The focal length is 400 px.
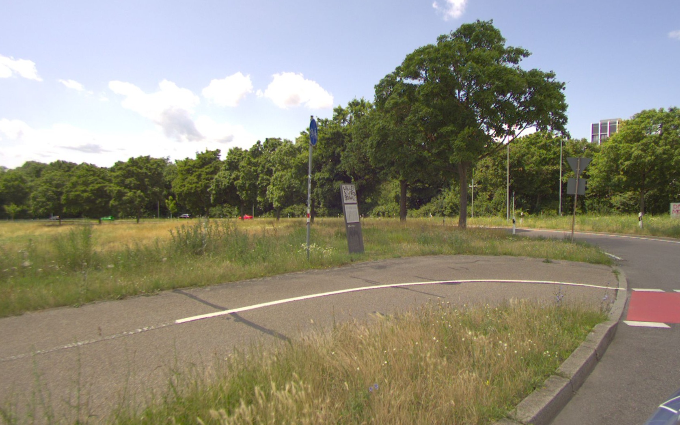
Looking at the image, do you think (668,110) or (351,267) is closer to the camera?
(351,267)

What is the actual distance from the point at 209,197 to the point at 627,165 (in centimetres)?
6552

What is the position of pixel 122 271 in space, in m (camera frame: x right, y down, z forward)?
(-3.91, 1.03, 7.36)

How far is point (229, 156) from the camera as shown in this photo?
71.2 meters

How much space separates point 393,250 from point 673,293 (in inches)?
253

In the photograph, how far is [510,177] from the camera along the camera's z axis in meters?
42.0

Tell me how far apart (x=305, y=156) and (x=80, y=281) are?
1379 inches

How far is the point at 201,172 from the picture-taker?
76.8m

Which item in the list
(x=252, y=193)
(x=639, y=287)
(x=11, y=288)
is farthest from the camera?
(x=252, y=193)

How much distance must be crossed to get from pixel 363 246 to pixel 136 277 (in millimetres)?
6227

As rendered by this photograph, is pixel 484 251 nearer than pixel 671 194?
Yes

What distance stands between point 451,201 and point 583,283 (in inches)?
2279

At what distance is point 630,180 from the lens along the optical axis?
4800 cm

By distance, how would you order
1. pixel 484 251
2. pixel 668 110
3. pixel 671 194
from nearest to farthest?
pixel 484 251 → pixel 668 110 → pixel 671 194

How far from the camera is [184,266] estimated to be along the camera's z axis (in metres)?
7.68

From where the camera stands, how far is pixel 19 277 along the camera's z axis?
693cm

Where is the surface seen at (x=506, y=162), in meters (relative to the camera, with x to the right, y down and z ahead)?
(17.60, -5.14, 42.18)

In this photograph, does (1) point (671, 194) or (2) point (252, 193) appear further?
(2) point (252, 193)

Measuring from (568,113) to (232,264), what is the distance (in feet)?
58.4

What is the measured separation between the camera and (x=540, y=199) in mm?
55823

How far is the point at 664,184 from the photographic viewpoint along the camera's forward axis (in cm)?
4749

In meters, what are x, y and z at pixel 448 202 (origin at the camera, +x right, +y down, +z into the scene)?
(17.56, -1.54, 64.59)

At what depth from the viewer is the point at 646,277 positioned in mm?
9224
